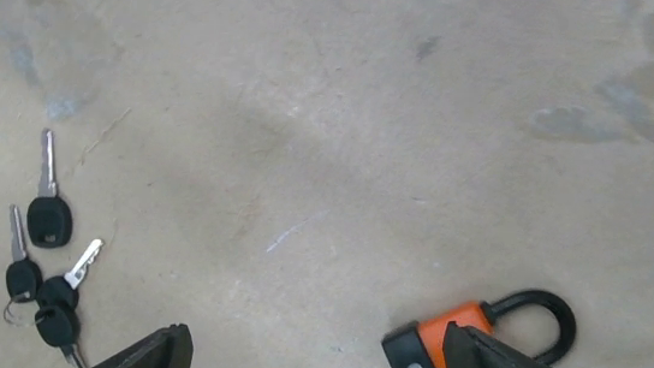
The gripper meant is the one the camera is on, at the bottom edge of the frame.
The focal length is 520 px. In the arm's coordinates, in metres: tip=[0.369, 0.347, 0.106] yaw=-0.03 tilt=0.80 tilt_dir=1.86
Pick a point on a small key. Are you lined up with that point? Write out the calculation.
Small key: pixel (51, 221)
Where the gripper would land if it went straight down: (379, 311)
Error right in the picture: about -0.175 m
Error up in the picture: about 0.043 m
Picture right, in the arm's axes = (cos(yaw), sin(yaw)) = (cos(-0.03), sin(-0.03)) = (1.000, -0.030)
Picture up, in the arm's axes = (-sin(yaw), cos(yaw)) = (0.030, 1.000)
Move = error right * picture right + error up * picture up = -0.175 * (1.000, -0.030) + 0.043 * (0.030, 1.000) = (-0.174, 0.048) m
Target = tip + move = (0.369, 0.347) + (-0.174, 0.048) = (0.195, 0.395) m
Length of the move = sqrt((-0.174)^2 + 0.048^2) = 0.180 m
Lined up (within 0.02 m)? 0.180 >= 0.02, so no
